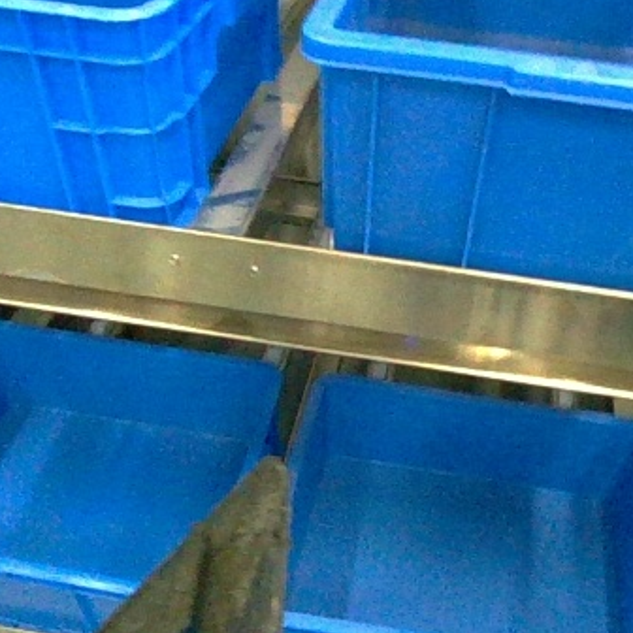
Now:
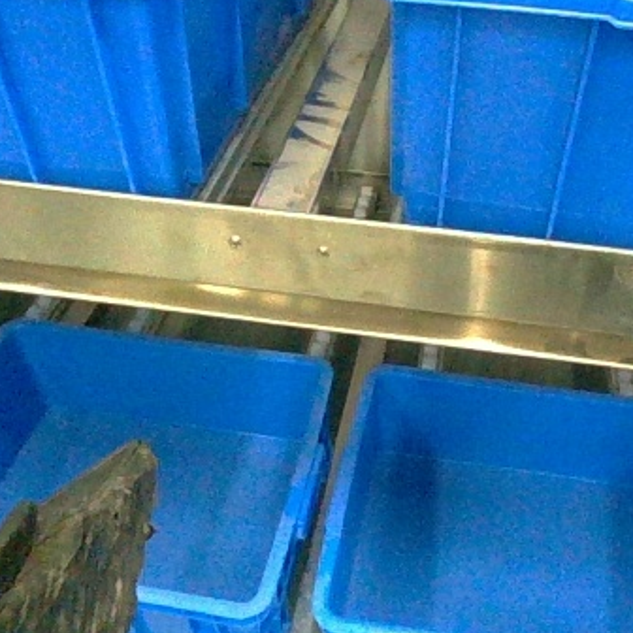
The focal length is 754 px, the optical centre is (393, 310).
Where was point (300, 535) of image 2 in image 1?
hidden
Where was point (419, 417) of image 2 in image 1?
[364, 421]
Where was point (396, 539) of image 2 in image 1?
[339, 536]
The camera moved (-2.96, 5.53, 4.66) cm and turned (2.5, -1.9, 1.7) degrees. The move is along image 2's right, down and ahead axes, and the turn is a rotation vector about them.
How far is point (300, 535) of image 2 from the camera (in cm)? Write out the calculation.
In image 1: hidden, so can't triangulate
Depth ~ 77.5 cm
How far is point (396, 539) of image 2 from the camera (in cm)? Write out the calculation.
In image 1: (339, 536)
Lens distortion: small
Without the rotation = (339, 536) rotated by (-2.5, 1.9, -1.7) degrees = (371, 573)
Disparity in y = 573 - 539 = 34 px
Pixels from centre = 573 - 310 = 263 px
Depth = (focal length * move down - pixels from centre * move ahead) / disparity = (754 * 5.53 - 263 * 4.66) / 34 = (4169.62 - 1225.58) / 34 = 2944.04 / 34 = 86.6 cm
